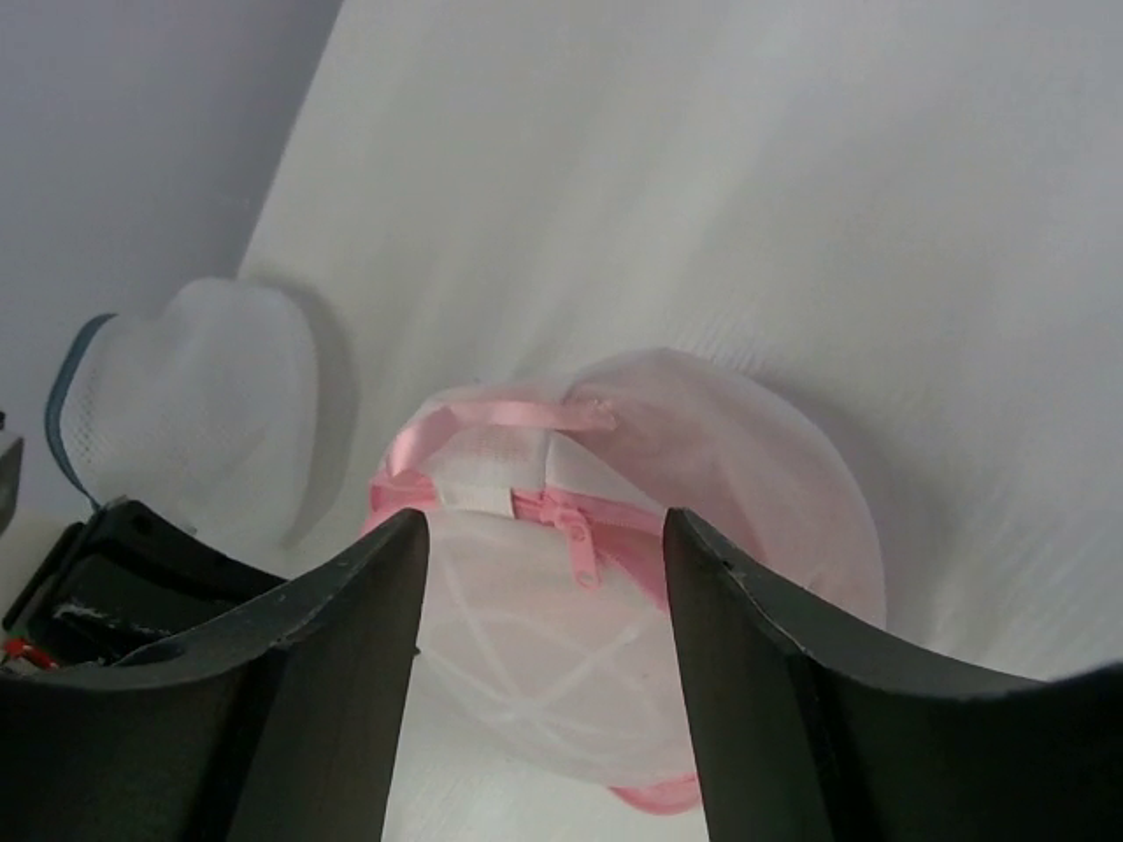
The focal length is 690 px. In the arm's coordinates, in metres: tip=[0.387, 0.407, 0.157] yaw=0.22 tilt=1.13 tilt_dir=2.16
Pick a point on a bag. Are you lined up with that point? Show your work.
Bag: pixel (544, 481)
Where the gripper would land if it went straight down: (637, 520)
Error right in the image: about -0.019 m
Error up in the image: about 0.010 m
Image right, in the arm's axes = (cos(yaw), sin(yaw)) = (cos(0.22), sin(0.22)) = (0.976, 0.218)
Image up, in the arm's axes = (-sin(yaw), cos(yaw)) = (-0.218, 0.976)
Move = error right * image right + error up * image up = -0.019 * (0.976, 0.218) + 0.010 * (-0.218, 0.976) = (-0.021, 0.006) m
New position = tip + move = (0.387, 0.407) + (-0.021, 0.006) = (0.366, 0.413) m
Length of the move = sqrt((-0.021)^2 + 0.006^2) = 0.022 m
Lined up (within 0.02 m)? 0.022 >= 0.02, so no
